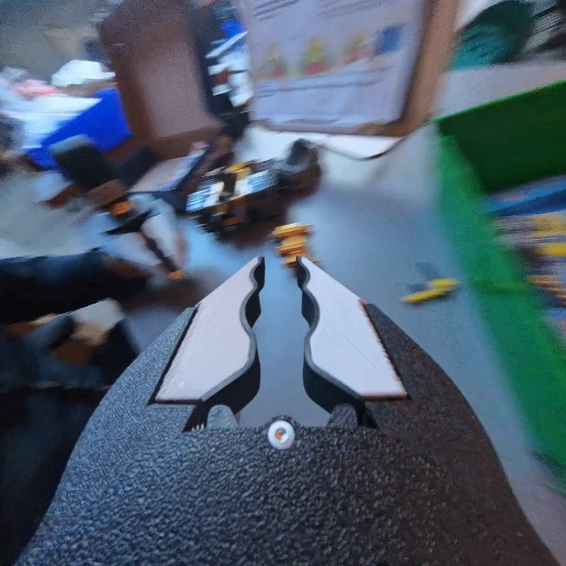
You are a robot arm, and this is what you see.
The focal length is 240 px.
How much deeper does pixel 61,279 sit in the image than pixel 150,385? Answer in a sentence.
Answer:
Behind pixel 150,385, at a greater camera distance, sits pixel 61,279, by 0.337 meters.
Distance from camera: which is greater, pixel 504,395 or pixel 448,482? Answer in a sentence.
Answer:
Looking at pixel 504,395 and pixel 448,482, the one further back is pixel 504,395.
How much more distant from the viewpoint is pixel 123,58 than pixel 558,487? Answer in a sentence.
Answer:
Depth-wise, pixel 123,58 exceeds pixel 558,487 by 0.469 meters.
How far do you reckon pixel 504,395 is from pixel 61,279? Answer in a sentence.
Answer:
From pixel 504,395 to pixel 61,279 it is 0.598 meters.
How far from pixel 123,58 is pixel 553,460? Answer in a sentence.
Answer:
The distance separating pixel 553,460 and pixel 123,58 is roughly 1.026 meters.
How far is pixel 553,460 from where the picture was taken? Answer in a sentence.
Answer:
Seen from the camera, pixel 553,460 lies at a depth of 0.143 meters.
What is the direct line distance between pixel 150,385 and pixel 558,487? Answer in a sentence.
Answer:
The Euclidean distance from pixel 150,385 to pixel 558,487 measures 0.256 meters.
